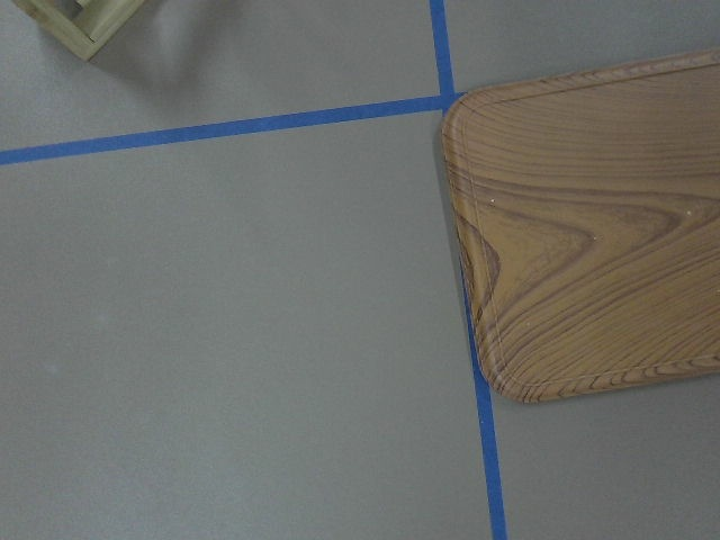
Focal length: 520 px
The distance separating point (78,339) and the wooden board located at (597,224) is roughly 37 cm.
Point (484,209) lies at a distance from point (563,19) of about 15 cm.
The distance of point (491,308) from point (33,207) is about 33 cm.
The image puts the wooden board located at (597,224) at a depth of 35 cm.
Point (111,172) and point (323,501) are 28 cm apart.
